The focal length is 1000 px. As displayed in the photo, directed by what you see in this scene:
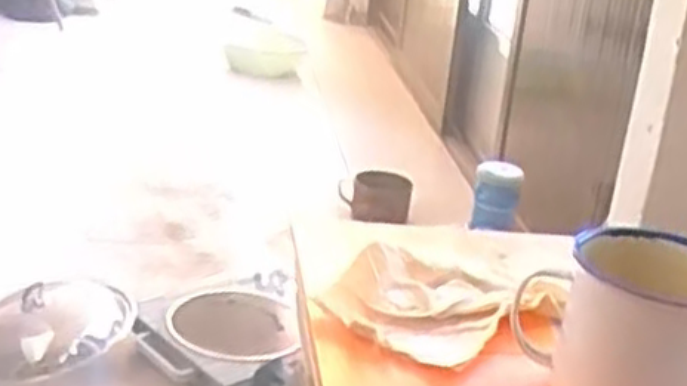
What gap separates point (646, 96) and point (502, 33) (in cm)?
121.5

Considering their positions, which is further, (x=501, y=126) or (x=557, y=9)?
(x=501, y=126)

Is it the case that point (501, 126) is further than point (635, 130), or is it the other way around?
point (501, 126)

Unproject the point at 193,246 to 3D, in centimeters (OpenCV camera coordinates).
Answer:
(-29.9, 10.6, 199.3)

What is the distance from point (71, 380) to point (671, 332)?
47.80 inches

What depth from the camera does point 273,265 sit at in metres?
1.970

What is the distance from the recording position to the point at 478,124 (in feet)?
8.212

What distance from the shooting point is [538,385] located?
2.073 feet

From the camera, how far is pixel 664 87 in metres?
1.085

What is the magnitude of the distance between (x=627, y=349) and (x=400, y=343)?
0.513 feet

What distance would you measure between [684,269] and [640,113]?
0.595m

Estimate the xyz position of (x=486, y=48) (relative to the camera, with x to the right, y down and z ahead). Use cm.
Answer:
(34.3, -34.9, 240.8)

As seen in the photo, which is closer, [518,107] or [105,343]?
[105,343]

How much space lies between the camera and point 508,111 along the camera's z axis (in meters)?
2.322

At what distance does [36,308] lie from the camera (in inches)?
63.03

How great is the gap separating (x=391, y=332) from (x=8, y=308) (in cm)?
115.0

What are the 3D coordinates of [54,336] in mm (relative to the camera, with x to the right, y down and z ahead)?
(-454, 225, 1568)

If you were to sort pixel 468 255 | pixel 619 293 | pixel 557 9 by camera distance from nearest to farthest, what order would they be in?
1. pixel 619 293
2. pixel 468 255
3. pixel 557 9

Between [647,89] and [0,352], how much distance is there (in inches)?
40.99

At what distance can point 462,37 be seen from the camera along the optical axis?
8.240 feet

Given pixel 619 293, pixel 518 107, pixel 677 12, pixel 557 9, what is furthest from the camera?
pixel 518 107

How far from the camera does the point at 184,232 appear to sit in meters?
2.047

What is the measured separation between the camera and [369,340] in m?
0.636
